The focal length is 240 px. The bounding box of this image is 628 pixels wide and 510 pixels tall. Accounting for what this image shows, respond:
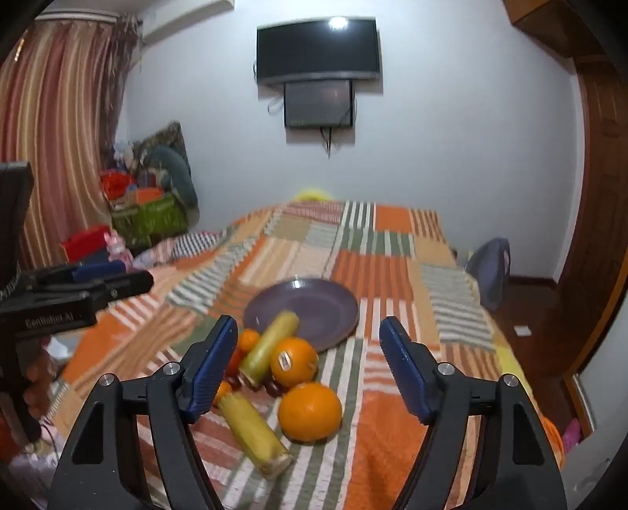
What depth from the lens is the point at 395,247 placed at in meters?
0.609

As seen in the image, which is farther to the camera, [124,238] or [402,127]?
[124,238]

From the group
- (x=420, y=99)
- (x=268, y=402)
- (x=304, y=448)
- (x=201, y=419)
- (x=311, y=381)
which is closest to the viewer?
(x=304, y=448)

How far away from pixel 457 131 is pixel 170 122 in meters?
1.881

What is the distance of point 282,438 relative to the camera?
201 millimetres

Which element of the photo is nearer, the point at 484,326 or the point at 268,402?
the point at 268,402

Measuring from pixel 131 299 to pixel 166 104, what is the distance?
172.4cm

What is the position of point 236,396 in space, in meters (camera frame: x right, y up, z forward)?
(-0.078, -0.151, 0.231)

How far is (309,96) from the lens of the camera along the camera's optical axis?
1.130m

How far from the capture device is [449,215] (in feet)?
4.351

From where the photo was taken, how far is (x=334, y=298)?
43.1 cm

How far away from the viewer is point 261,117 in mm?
1305

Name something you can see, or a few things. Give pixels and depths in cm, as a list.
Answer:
- oranges [303,388]: 21.7 cm

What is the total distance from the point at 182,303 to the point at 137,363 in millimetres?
175

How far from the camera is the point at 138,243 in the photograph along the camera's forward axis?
1.350 m

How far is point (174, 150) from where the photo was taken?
1420 millimetres

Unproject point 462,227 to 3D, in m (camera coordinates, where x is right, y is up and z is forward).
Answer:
(1.012, 0.211, 1.336)

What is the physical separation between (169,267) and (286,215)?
367 mm
